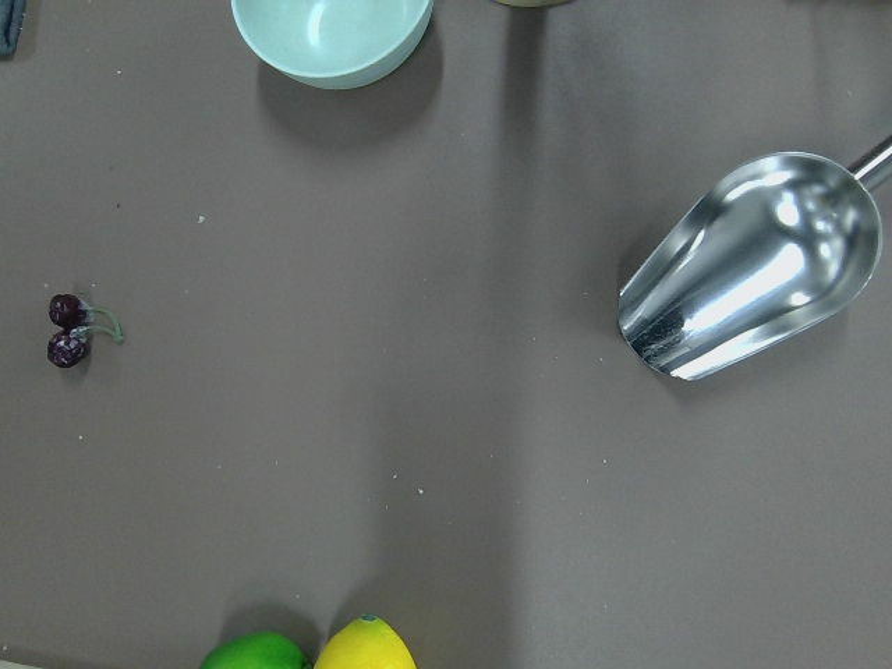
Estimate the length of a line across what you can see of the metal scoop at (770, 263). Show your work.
Actual span ≈ 9.7 cm
Endpoints: (727, 176), (803, 328)
Span in the image = √((803 - 727)² + (328 - 176)²) = 170 px
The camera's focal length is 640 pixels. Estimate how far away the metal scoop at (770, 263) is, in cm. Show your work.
Depth = focal length × actual span / span in the image = 640 × 9.7 / 170 = 36.5 cm
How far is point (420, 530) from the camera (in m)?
0.413
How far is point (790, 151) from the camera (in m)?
0.399
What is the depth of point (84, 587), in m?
0.447
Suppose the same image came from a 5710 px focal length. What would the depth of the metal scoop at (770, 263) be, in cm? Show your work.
Depth = focal length × actual span / span in the image = 5710 × 9.7 / 170 = 325.8 cm
